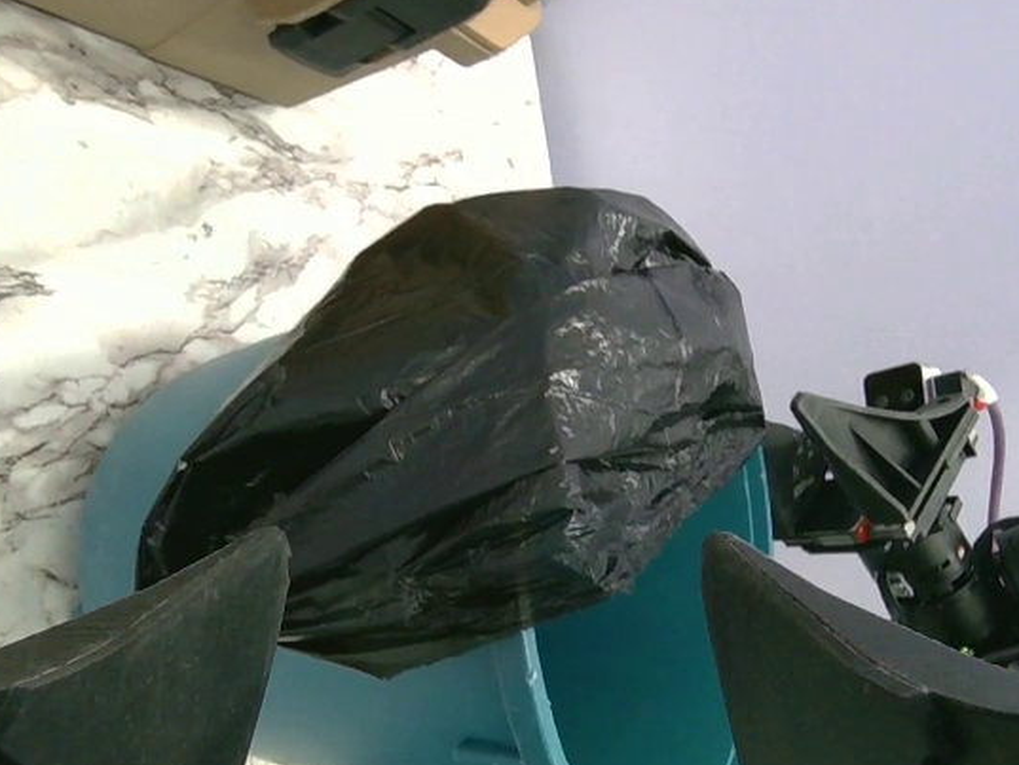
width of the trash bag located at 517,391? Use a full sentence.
The breadth of the trash bag located at 517,391 is about 116 mm.
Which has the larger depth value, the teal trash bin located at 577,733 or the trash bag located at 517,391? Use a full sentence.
Looking at the teal trash bin located at 577,733 and the trash bag located at 517,391, the one further back is the teal trash bin.
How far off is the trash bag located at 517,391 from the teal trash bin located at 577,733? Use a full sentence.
The distance separating the teal trash bin located at 577,733 and the trash bag located at 517,391 is roughly 226 mm.
